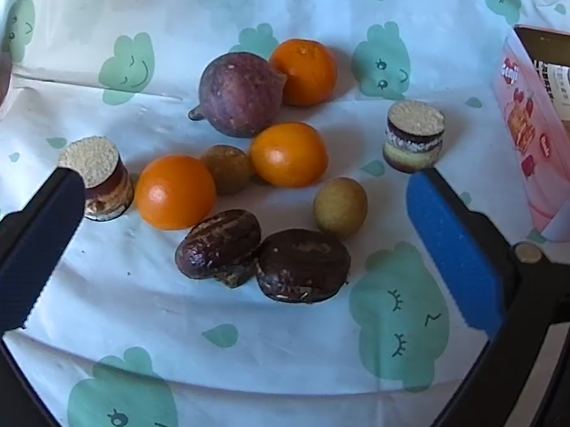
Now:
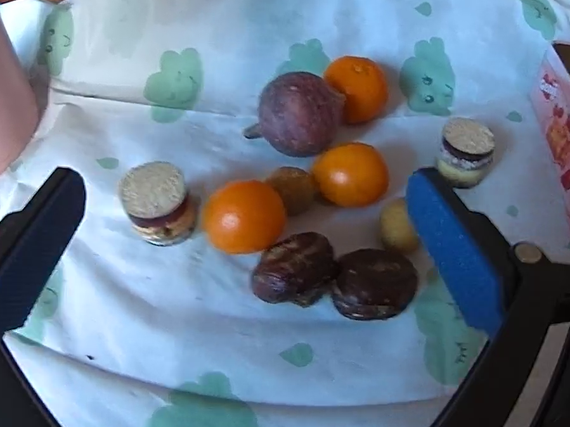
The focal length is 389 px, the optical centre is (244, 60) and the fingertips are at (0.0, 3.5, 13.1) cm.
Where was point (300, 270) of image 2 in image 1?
[218, 244]
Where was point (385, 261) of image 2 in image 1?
[314, 243]
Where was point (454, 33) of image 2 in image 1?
[410, 18]
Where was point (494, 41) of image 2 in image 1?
[454, 27]
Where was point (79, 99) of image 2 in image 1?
[37, 83]
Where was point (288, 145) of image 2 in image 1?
[226, 124]
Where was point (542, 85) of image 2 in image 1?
[503, 70]
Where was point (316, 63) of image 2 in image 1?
[265, 46]
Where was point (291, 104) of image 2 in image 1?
[228, 82]
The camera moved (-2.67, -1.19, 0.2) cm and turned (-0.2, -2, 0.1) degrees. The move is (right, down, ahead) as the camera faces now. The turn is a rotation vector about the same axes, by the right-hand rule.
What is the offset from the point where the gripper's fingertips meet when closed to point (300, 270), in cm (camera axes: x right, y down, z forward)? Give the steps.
Match in image 1: (218, 244)
Lens distortion: too large to triangulate
Depth ≈ 13.3 cm
Right of the camera ≈ 2.2 cm
Down from the camera ≈ 8.1 cm
Offset = (right, down, depth) - fingertips = (2.2, 8.1, 13.3) - (0.0, 3.5, 13.1) = (2.2, 4.6, 0.2) cm
Would the fingertips close on that exact spot? no
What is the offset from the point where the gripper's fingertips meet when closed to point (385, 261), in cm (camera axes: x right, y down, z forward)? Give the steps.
Match in image 1: (314, 243)
Lens distortion: too large to triangulate
Depth ≈ 14.2 cm
Right of the camera ≈ 6.0 cm
Down from the camera ≈ 8.6 cm
Offset = (right, down, depth) - fingertips = (6.0, 8.6, 14.2) - (0.0, 3.5, 13.1) = (6.0, 5.1, 1.1) cm
Would the fingertips close on that exact spot? no
